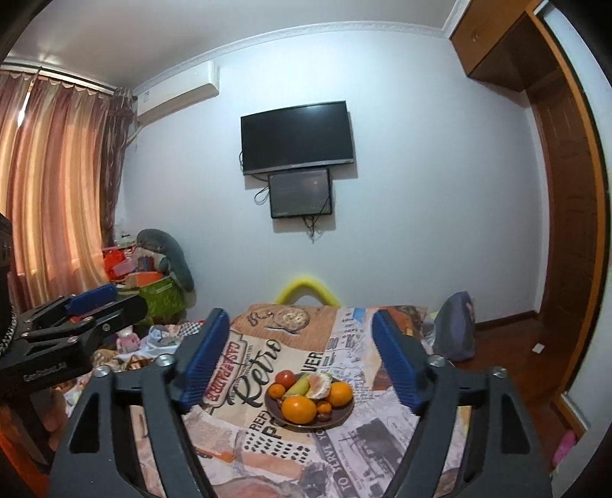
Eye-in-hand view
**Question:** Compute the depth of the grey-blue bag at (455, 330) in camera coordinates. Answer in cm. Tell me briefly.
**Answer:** Close to 120cm.

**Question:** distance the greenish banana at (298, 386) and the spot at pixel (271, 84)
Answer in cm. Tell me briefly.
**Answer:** Just about 178cm.

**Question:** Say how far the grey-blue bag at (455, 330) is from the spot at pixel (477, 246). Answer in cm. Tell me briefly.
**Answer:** approx 60cm

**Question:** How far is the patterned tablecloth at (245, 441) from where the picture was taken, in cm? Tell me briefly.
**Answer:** Estimated at 33cm.

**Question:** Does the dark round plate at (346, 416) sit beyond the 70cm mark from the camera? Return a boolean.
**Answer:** false

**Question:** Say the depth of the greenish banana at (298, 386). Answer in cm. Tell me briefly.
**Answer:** 46cm, roughly.

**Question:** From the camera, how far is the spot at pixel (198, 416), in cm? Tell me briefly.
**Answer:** Estimated at 38cm.

